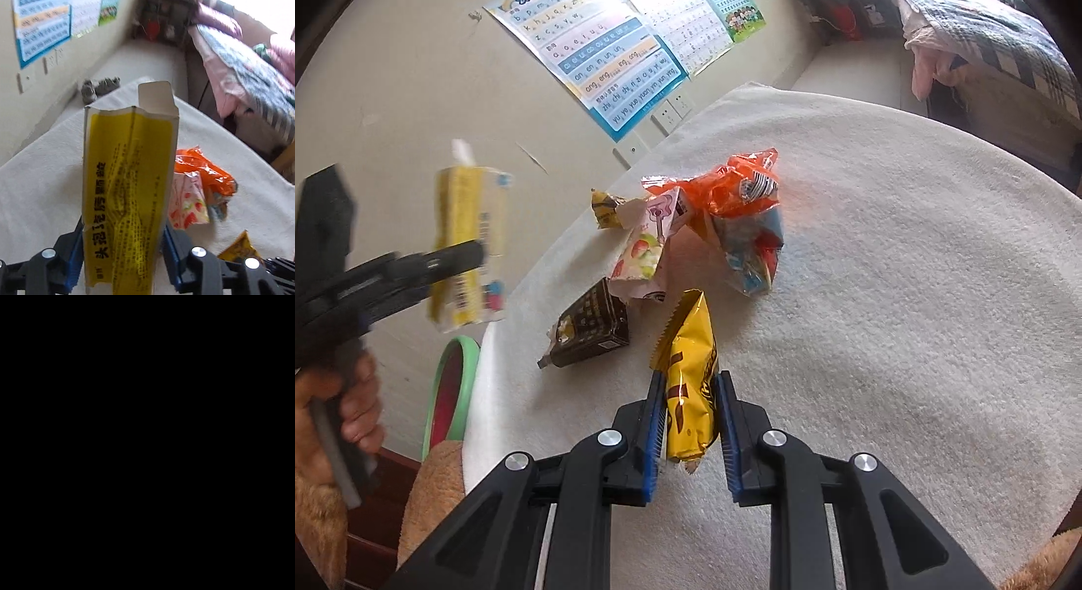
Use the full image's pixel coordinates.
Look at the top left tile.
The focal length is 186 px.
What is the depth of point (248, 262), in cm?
6.3
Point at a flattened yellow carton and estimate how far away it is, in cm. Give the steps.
Position in the image: (125, 187)
Opposite edges: (82, 192), (169, 194)
Size in the image = sqrt((169 - 82)^2 + (194 - 192)^2) = 87 px
Physical size: about 4.4 cm
Depth = focal length * physical size / size in the image = 186 * 4.4 / 87 = 9.4 cm
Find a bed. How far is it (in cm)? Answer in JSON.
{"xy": [261, 72], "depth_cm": 74.5}
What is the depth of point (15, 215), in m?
0.218
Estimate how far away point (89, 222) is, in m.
0.093
